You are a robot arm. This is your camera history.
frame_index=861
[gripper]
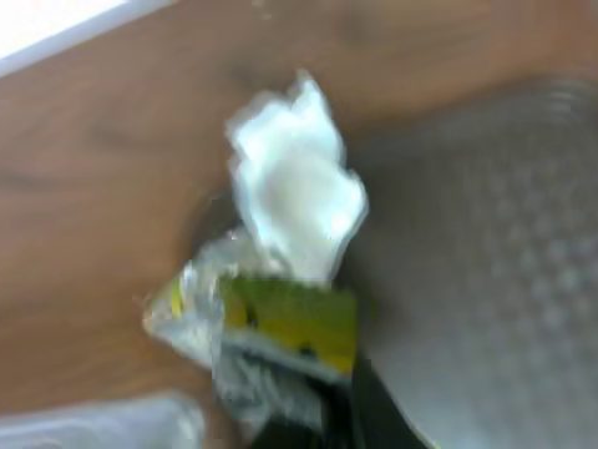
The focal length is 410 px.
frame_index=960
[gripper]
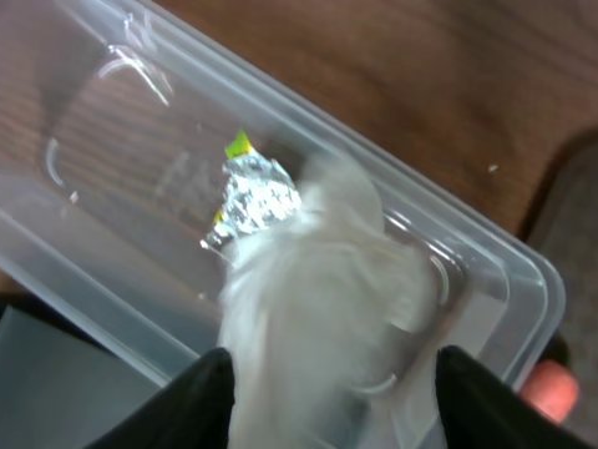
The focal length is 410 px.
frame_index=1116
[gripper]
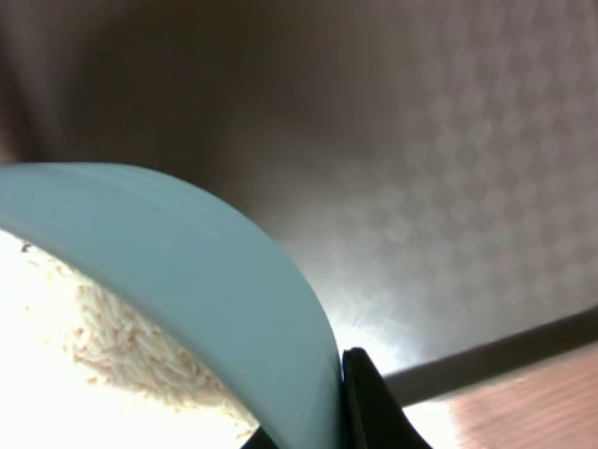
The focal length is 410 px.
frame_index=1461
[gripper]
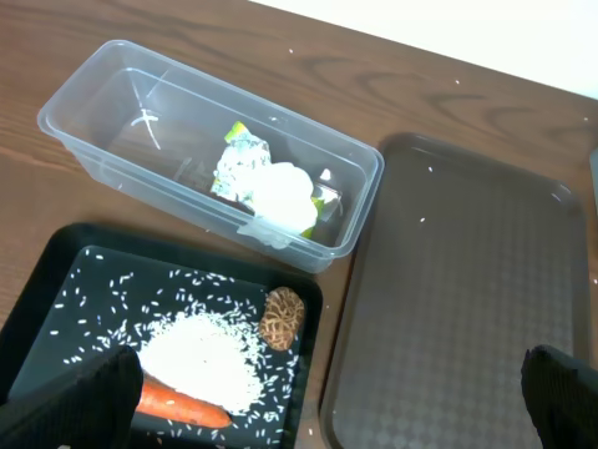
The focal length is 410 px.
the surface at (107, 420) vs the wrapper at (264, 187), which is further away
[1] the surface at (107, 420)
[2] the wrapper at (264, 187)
2
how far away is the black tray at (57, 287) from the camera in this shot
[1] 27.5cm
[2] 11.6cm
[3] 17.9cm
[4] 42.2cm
4
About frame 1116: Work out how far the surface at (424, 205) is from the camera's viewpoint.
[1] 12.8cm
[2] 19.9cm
2
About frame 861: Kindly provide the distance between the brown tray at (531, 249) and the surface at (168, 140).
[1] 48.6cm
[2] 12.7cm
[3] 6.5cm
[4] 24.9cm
4
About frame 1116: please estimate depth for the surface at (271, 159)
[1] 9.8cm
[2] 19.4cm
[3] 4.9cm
2
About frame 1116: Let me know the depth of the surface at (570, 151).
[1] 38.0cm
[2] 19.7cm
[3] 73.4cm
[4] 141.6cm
2
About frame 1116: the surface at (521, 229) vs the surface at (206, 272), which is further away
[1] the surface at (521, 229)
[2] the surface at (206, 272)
1
